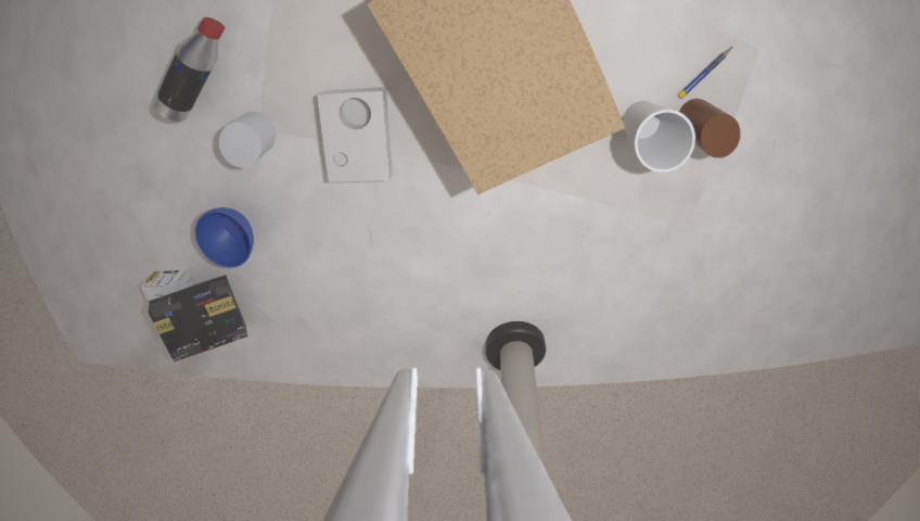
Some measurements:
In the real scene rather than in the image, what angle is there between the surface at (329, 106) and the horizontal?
0°
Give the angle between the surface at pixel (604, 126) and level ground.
0°
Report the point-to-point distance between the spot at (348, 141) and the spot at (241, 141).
12.7 cm
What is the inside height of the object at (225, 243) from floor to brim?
4.2 cm
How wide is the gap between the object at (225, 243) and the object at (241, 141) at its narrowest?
7.0 cm
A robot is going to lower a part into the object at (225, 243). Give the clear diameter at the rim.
8.2 cm
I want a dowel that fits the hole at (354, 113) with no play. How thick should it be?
3.7 cm
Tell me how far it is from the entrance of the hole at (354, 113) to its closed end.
1.8 cm
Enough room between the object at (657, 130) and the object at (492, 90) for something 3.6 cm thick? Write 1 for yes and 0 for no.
0
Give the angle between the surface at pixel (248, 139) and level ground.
0°
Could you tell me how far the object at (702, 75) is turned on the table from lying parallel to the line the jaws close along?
50°
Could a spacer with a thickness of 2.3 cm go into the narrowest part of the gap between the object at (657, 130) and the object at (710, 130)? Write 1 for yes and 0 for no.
0
